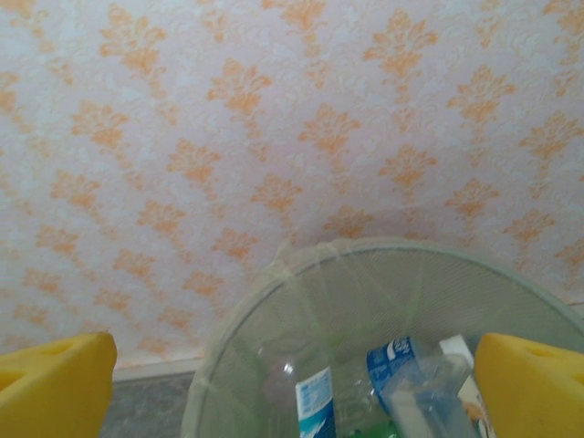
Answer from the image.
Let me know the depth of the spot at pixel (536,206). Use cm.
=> Depth: 41.2 cm.
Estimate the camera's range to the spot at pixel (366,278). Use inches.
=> Around 12.6 in.
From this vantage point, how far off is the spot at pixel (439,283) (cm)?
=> It's 30.3 cm away.
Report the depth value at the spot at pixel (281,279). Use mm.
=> I'd say 298 mm.
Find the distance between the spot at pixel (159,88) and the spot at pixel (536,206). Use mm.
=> Just about 427 mm.
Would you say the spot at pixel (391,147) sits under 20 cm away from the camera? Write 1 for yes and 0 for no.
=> 0
